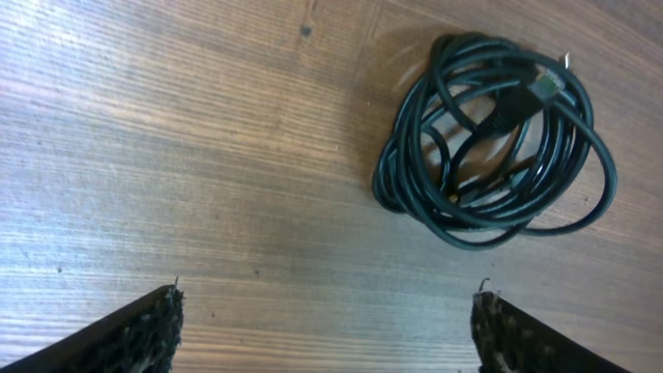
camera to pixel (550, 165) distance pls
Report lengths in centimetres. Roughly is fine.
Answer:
21 cm
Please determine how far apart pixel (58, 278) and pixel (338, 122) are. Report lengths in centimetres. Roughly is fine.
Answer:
18 cm
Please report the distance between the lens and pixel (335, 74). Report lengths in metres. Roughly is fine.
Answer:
0.19 m
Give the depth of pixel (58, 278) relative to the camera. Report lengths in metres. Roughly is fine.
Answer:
0.19 m
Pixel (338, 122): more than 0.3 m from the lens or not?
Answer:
nope
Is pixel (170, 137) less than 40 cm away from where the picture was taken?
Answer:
yep
